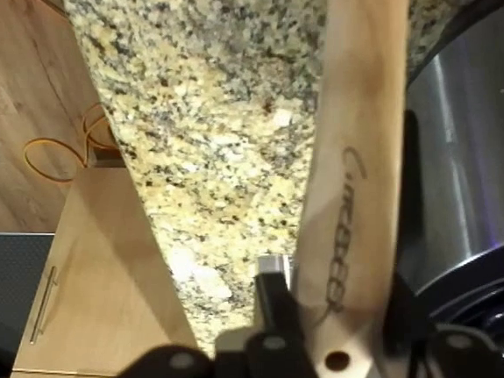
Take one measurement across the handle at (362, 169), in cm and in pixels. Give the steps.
Actual span ~ 2.0 cm
Endpoints: (311, 163), (399, 174)
Span in the image = sqrt((399 - 311)**2 + (174 - 163)**2) = 89 px
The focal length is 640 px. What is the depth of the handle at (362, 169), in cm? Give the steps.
Depth = focal length * actual span / span in the image = 640 * 2.0 / 89 = 14.4 cm
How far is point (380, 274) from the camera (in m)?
0.147
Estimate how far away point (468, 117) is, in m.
0.306
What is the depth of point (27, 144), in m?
1.900
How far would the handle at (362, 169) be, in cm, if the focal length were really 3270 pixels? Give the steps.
Depth = focal length * actual span / span in the image = 3270 * 2.0 / 89 = 73.5 cm
